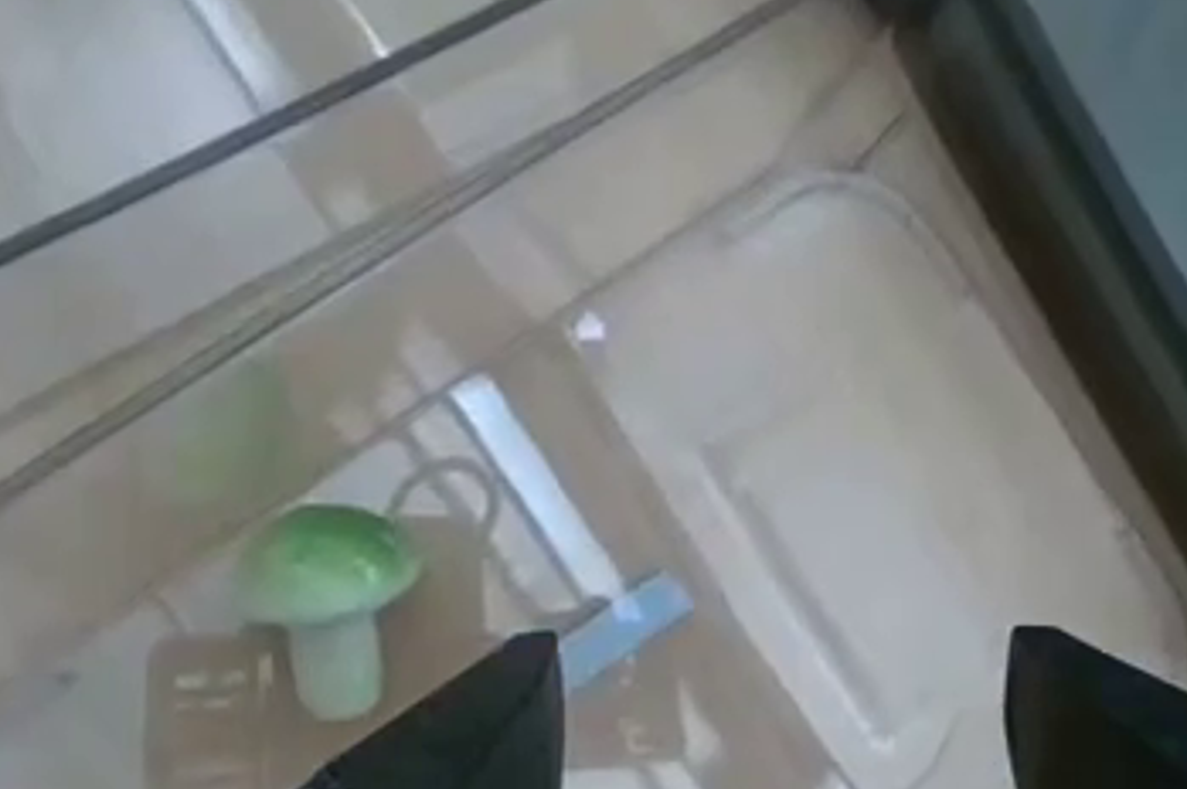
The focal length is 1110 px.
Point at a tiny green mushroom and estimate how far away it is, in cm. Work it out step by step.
Pixel: (331, 566)
Edge pixels: (239, 580), (375, 624)
Size in pixels = sqrt((375 - 239)^2 + (624 - 580)^2) = 143 px
True size ≈ 2.3 cm
Depth = focal length * true size / size in pixels = 1110 * 2.3 / 143 = 17.9 cm
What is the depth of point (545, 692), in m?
0.10
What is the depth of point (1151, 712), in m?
0.08
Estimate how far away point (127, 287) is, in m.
0.20
